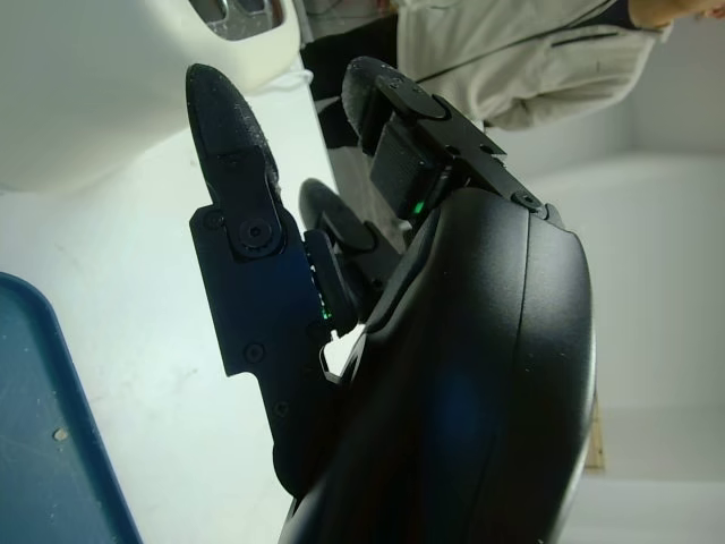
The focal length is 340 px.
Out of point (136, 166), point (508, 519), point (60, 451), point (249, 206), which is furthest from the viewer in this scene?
point (136, 166)

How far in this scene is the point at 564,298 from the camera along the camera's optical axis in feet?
0.209

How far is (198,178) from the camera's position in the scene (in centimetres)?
35.0

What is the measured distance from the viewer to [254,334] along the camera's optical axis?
73 millimetres

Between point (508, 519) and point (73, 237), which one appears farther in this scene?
point (73, 237)

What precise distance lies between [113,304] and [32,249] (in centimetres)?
6.3

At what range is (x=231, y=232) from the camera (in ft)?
0.254

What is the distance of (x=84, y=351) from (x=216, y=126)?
0.770 feet

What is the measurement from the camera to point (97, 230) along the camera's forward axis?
0.256 meters

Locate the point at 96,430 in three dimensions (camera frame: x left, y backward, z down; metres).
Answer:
(0.169, -0.225, 0.110)

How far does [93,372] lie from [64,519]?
3.55 inches

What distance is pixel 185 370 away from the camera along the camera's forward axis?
0.303 metres

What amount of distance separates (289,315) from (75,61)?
0.174 meters

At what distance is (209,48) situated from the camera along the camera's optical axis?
16.0 centimetres

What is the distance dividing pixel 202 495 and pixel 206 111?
1.100ft

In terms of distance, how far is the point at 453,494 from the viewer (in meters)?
0.049

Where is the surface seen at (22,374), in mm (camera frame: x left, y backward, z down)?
(199, -202, 66)

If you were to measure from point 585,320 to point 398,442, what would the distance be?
1.61 inches

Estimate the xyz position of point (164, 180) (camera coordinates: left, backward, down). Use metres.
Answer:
(0.172, -0.315, -0.079)

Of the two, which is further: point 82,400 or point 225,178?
point 82,400

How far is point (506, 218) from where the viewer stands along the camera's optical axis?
0.232 feet

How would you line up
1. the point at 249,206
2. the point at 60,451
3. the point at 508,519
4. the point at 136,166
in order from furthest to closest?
the point at 136,166
the point at 60,451
the point at 249,206
the point at 508,519

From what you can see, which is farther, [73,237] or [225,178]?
[73,237]
